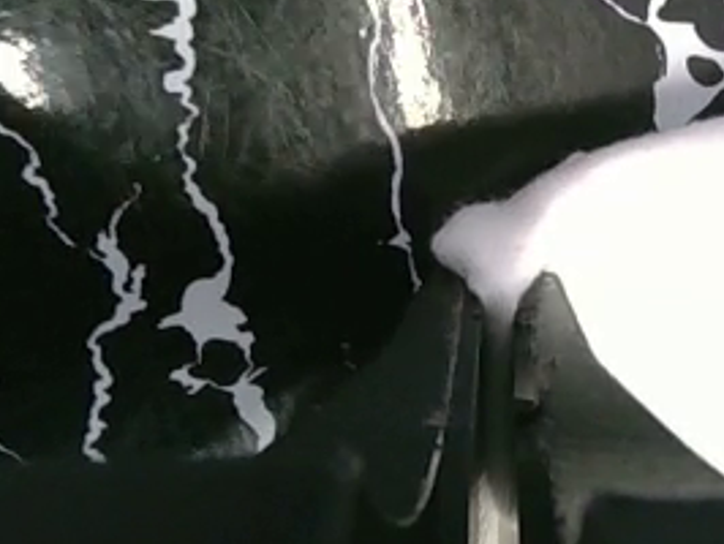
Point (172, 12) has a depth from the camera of 12.4 cm.
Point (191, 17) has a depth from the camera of 12.6 cm.
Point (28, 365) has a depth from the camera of 12.8 cm.
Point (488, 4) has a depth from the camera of 14.7 cm.
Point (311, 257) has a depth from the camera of 14.4 cm.
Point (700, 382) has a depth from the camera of 16.5 cm.
